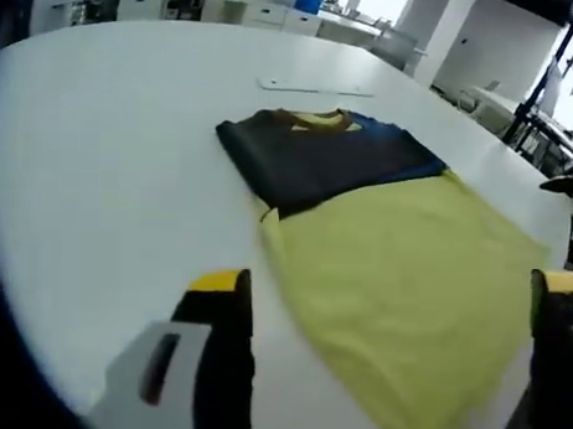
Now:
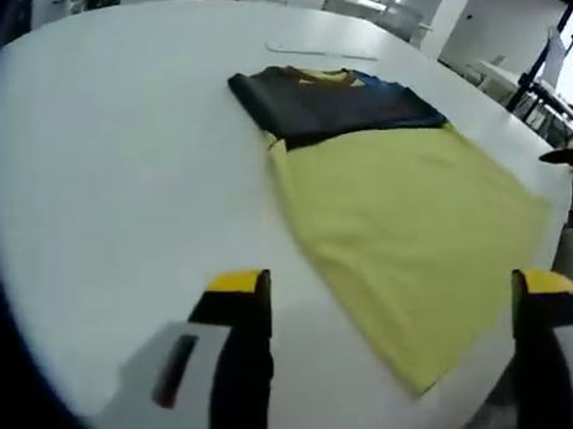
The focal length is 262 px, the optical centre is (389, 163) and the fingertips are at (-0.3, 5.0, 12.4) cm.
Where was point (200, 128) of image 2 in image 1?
[186, 187]
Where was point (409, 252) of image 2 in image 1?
[411, 328]
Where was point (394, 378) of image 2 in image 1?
out of view
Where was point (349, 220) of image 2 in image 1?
[348, 297]
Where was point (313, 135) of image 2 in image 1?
[308, 199]
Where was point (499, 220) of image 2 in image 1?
[501, 278]
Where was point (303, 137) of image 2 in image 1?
[297, 201]
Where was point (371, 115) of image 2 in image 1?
[368, 168]
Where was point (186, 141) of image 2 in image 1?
[172, 204]
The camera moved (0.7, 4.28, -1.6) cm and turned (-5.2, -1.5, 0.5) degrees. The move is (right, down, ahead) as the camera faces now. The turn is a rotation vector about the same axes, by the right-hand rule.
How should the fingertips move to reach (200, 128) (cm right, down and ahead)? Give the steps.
Same point in image 1: (186, 187)
Lens distortion: too large to triangulate
Depth by eye: about 21.4 cm
Right of the camera: about -19.3 cm
Down from the camera: about -3.6 cm
Offset = (right, down, depth) - fingertips = (-19.3, -3.6, 21.4) - (-0.3, 5.0, 12.4) = (-19.0, -8.6, 9.0) cm
If I closed now, would that point be between the fingertips? no
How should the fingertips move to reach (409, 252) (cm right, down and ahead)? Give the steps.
Same point in image 1: (411, 328)
Lens distortion: too large to triangulate
Depth by eye: about 21.1 cm
Right of the camera: about 1.7 cm
Down from the camera: about 7.5 cm
Offset = (right, down, depth) - fingertips = (1.7, 7.5, 21.1) - (-0.3, 5.0, 12.4) = (2.0, 2.5, 8.7) cm
If I closed now, would that point be between the fingertips? no
